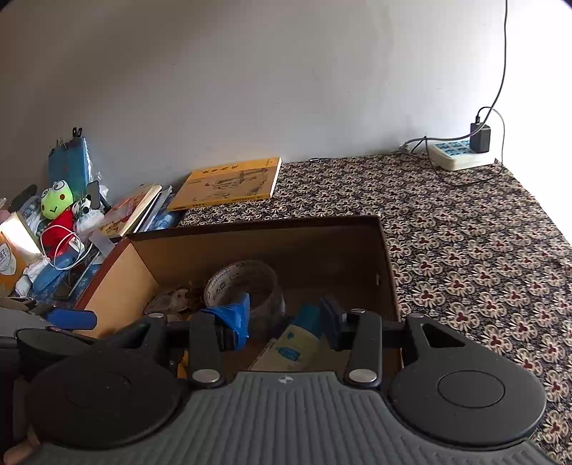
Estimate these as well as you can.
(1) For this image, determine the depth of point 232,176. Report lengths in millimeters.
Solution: 619
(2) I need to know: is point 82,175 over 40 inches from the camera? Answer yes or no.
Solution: No.
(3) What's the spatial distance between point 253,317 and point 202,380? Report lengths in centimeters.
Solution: 20.3
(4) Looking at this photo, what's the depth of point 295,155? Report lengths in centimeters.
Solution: 65.1
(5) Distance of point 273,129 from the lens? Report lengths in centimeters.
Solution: 61.3
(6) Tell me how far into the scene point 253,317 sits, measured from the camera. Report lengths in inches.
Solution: 9.9
